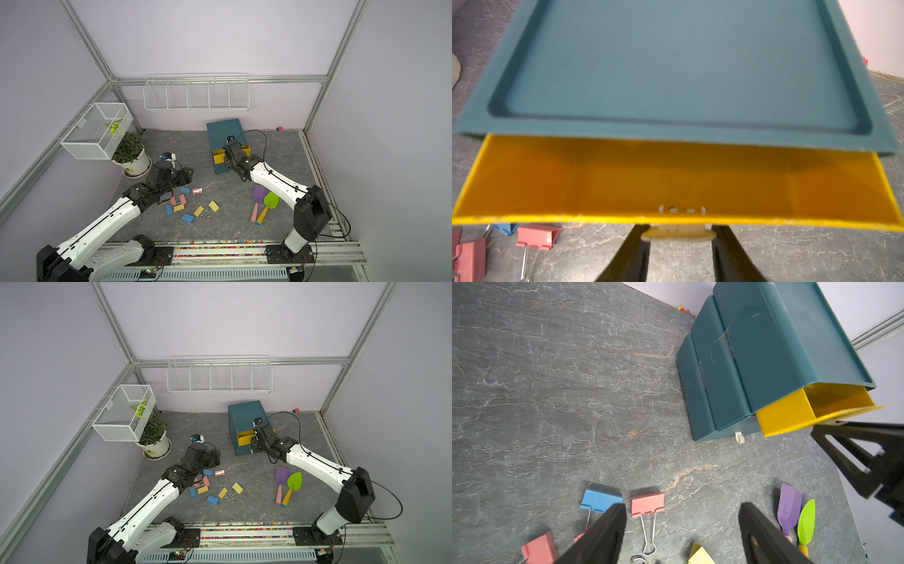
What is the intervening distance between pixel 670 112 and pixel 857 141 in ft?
0.25

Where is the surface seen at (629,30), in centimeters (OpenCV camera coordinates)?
(-2.4, -4.9, 7.9)

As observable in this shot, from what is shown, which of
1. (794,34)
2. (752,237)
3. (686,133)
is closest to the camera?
(686,133)

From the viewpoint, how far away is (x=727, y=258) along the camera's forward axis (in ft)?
0.20

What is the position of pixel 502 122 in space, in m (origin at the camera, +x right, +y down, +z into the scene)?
(-0.067, -0.005, 0.060)

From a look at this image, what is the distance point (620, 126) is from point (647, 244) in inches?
2.47

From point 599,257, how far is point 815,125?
0.30 meters

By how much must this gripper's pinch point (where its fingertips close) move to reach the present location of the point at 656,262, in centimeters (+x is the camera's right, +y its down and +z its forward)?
(-3.4, 12.6, 14.3)

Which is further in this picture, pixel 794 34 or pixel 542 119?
pixel 794 34

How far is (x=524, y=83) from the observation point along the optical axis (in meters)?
0.07

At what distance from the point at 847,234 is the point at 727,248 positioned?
344mm

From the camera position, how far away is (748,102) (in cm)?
6.9

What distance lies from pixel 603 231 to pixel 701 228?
9.14 inches

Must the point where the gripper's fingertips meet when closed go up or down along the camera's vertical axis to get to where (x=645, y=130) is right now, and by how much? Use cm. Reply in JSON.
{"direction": "up", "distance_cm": 5.3}

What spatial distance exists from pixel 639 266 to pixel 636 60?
0.09 m

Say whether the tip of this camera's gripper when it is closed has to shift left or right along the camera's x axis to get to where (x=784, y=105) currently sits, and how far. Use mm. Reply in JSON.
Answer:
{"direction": "right", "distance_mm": 46}

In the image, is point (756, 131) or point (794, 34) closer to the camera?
point (756, 131)

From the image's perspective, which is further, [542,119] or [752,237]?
[752,237]

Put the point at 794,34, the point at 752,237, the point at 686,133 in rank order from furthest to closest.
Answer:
the point at 752,237 → the point at 794,34 → the point at 686,133

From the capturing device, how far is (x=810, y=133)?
0.210ft

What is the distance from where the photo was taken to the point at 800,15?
0.09 metres

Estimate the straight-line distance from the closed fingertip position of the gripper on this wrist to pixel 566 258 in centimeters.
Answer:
24.8

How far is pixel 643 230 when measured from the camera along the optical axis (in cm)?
8.1

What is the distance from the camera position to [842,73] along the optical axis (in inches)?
3.03

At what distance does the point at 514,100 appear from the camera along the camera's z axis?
0.211 feet

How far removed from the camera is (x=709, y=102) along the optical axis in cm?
6.8

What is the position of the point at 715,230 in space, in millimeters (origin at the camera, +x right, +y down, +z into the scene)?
(18, 44, 80)
